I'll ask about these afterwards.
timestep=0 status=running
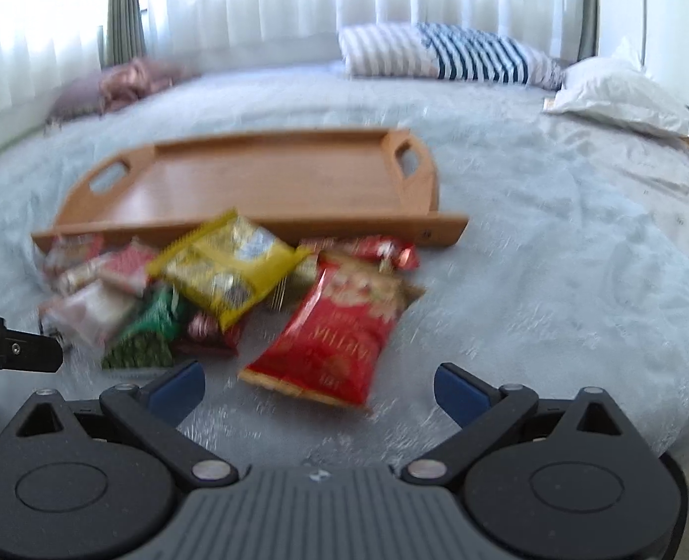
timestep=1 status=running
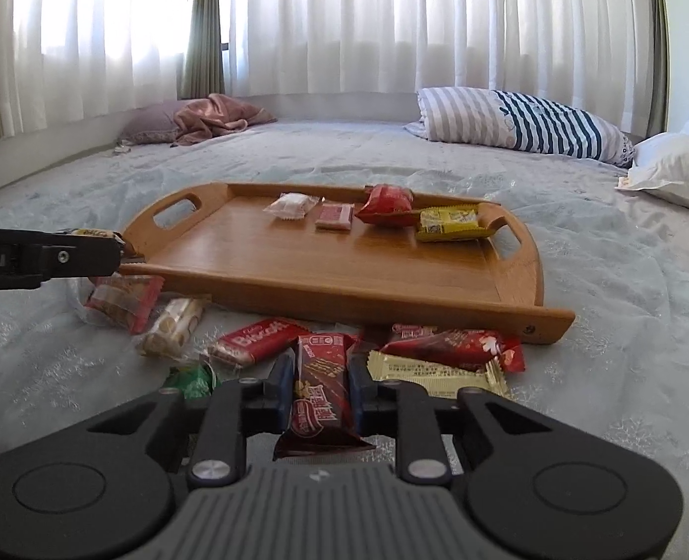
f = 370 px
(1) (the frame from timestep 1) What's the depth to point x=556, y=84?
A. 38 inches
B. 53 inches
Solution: B
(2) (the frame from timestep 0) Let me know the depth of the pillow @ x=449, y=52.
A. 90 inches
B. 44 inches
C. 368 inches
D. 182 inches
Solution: B
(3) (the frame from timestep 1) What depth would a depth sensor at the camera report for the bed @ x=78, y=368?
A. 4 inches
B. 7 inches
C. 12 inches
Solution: B
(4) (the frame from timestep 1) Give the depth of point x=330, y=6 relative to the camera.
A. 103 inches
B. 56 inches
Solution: B
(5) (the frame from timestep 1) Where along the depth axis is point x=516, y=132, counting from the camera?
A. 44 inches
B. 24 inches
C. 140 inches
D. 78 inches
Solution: A
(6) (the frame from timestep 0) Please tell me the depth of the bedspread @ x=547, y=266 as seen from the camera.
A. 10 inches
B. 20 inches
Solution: A
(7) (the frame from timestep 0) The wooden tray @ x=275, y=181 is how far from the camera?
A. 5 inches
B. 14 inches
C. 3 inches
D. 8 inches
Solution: B
